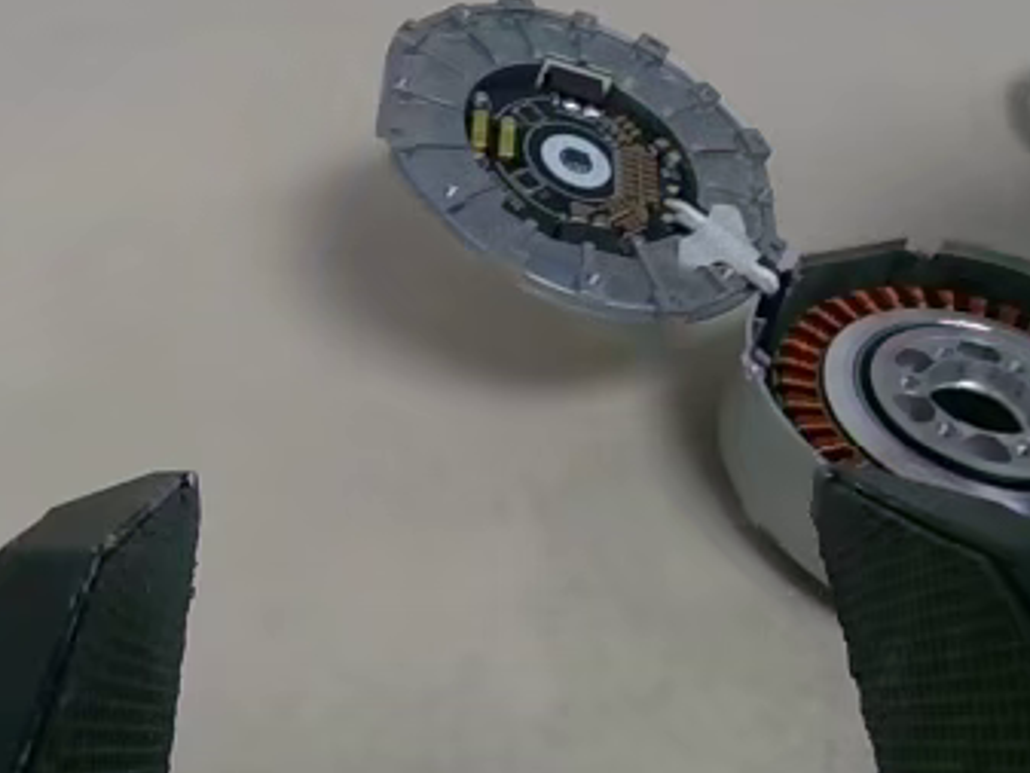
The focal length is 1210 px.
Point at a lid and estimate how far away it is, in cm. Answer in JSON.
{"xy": [551, 135], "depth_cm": 24.8}
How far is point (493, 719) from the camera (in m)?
0.19
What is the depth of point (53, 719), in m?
0.07
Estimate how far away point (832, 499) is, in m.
0.10
